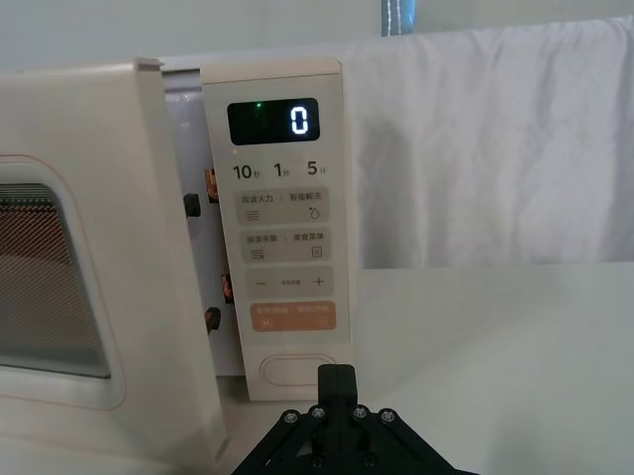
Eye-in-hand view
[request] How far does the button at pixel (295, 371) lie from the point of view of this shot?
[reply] I'd estimate 0.288 metres.
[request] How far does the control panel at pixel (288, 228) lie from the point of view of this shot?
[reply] I'd estimate 0.248 metres.
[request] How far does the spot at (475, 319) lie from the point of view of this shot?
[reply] I'd estimate 0.411 metres.
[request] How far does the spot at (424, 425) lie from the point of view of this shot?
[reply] I'd estimate 0.287 metres.
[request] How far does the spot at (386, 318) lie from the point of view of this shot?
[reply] I'd estimate 0.423 metres.
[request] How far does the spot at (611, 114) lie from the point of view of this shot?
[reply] I'd estimate 0.530 metres.
